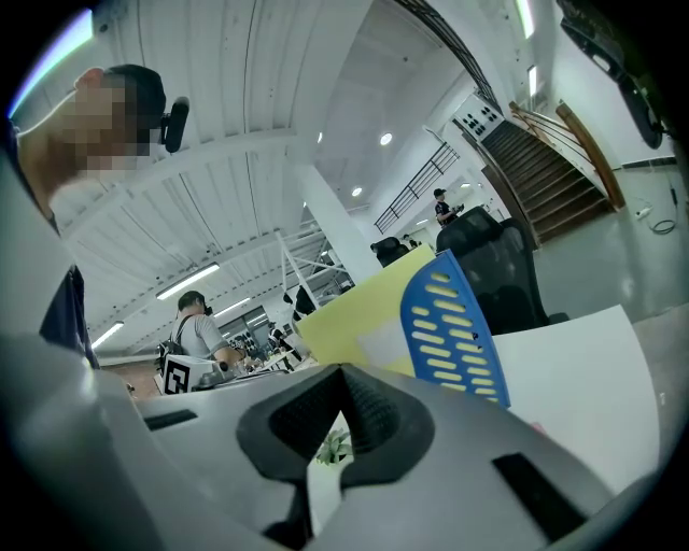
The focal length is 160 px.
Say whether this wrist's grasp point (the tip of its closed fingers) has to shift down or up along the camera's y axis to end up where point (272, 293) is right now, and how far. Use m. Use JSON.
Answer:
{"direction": "down", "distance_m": 0.345}

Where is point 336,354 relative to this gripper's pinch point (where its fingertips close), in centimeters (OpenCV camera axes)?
(-0.6, 5.9, 12.4)

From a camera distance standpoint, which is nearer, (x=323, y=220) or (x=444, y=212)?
(x=323, y=220)

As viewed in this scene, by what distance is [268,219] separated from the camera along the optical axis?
2.47 meters

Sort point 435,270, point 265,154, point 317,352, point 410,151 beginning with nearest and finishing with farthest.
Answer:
point 435,270
point 317,352
point 265,154
point 410,151

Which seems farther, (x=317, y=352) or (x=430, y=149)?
(x=430, y=149)

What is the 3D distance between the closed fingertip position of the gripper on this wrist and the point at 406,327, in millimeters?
139

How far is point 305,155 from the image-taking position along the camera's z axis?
59.15 inches

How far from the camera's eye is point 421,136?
444.5 centimetres

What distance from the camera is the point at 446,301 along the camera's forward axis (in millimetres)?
195

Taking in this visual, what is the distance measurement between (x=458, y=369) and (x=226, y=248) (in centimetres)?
320.4

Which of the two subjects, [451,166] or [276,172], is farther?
[451,166]

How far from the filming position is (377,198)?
6.72m

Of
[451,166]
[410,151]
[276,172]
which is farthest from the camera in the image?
[410,151]

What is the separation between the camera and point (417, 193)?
5.54 metres

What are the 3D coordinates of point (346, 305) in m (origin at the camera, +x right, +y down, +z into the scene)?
(0.002, 0.036, 0.230)

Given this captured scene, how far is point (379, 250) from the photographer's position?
5.693 feet

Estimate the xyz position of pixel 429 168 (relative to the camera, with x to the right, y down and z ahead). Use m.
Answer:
(3.016, -4.007, 4.775)

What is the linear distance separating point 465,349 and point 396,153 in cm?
731.7

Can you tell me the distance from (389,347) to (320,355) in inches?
4.11

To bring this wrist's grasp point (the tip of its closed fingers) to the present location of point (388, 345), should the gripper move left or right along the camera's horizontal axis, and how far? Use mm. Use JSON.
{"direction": "right", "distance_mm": 68}

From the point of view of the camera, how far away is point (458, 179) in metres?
4.29

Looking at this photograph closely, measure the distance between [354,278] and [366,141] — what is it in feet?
17.00

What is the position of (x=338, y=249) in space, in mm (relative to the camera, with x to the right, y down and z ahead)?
(-63, -307, 1600)

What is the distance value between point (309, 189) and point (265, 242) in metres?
1.60

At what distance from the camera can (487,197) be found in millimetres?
3691

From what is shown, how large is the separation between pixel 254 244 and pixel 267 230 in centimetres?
34.4
